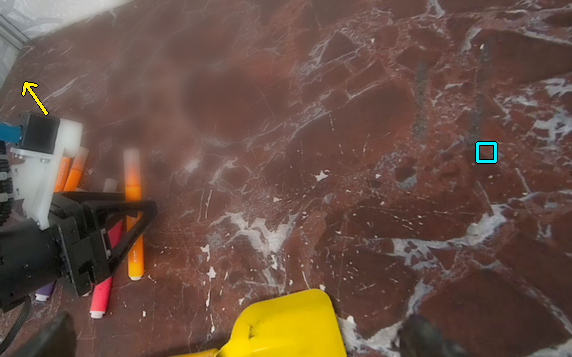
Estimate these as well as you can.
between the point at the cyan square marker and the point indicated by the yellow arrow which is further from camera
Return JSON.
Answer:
{"value": "point indicated by the yellow arrow"}
